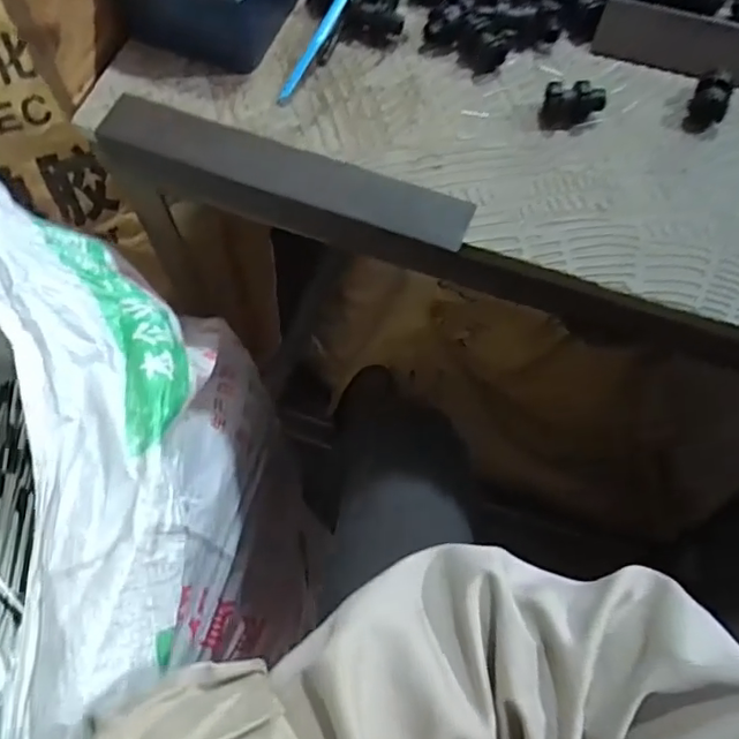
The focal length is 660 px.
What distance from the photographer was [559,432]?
38.88 inches

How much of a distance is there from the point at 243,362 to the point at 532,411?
56.1 centimetres

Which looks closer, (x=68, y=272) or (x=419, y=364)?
(x=68, y=272)

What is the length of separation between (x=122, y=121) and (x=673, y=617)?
0.407 metres

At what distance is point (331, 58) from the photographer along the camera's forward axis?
457mm

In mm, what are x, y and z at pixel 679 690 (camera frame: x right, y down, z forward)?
(86, 89, 184)

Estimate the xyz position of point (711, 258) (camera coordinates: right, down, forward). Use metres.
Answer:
(0.206, -0.067, 0.398)

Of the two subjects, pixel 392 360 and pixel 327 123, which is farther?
pixel 392 360

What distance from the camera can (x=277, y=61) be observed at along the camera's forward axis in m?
0.454

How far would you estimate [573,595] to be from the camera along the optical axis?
0.241 m

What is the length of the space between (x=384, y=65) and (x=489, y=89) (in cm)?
7.4

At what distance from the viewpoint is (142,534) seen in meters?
0.350

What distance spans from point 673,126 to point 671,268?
0.118 metres

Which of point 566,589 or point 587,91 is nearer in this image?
point 566,589

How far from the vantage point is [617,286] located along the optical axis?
388 millimetres

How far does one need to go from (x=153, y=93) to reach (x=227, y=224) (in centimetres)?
43.9

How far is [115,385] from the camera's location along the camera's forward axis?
1.329ft

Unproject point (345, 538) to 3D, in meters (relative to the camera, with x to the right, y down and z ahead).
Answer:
(-0.019, 0.136, 0.532)

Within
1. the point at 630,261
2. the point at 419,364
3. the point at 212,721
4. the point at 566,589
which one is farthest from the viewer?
the point at 419,364

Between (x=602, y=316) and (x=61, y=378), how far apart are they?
69.1cm

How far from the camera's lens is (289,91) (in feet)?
1.435

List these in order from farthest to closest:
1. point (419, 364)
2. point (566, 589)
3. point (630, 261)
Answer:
point (419, 364)
point (630, 261)
point (566, 589)

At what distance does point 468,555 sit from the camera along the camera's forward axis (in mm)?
248
